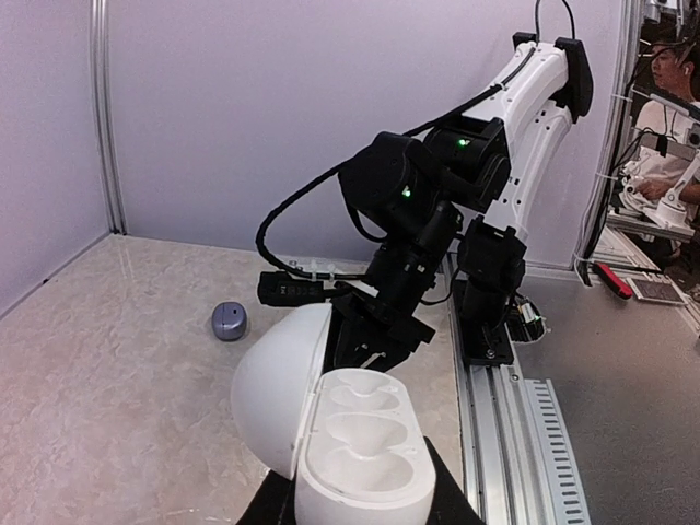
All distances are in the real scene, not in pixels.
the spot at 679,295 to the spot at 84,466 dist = 1038 millimetres
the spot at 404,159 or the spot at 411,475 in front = The spot at 411,475
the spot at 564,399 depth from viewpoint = 407 millimetres
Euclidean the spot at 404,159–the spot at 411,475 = 236 millimetres
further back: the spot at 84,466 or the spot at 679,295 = The spot at 679,295
